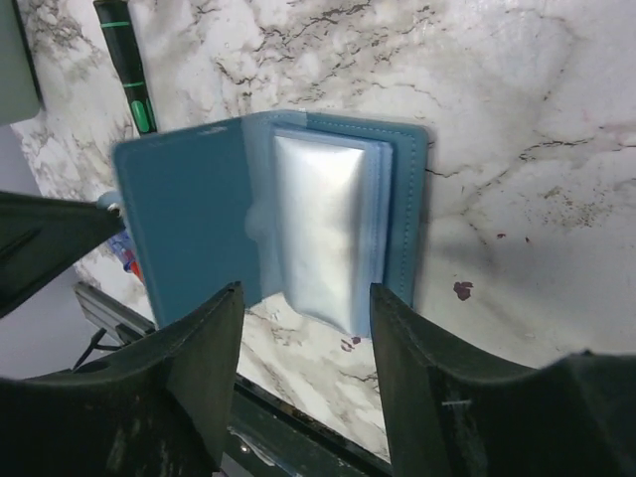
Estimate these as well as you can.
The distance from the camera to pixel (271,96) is 18.9 centimeters.
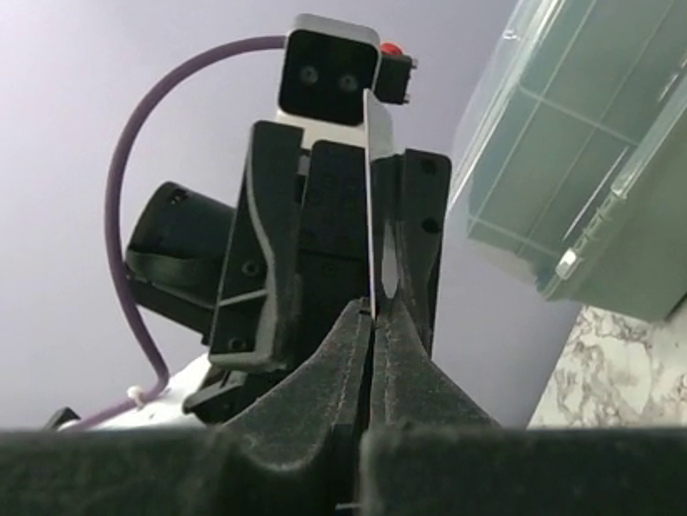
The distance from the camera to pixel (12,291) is 81.6 centimeters.
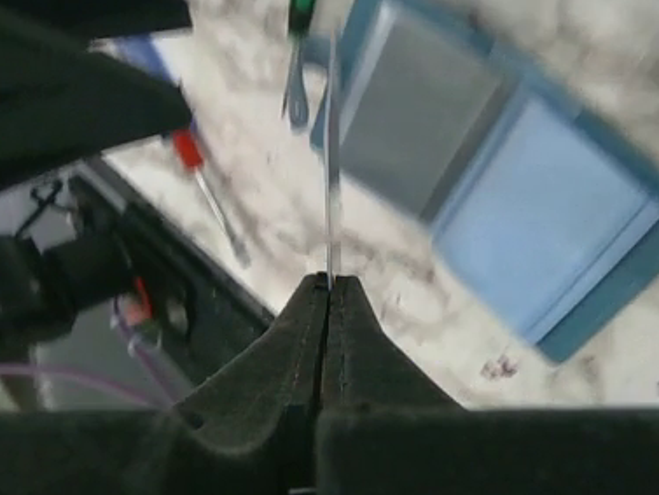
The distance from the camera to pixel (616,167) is 23.4 centimeters.
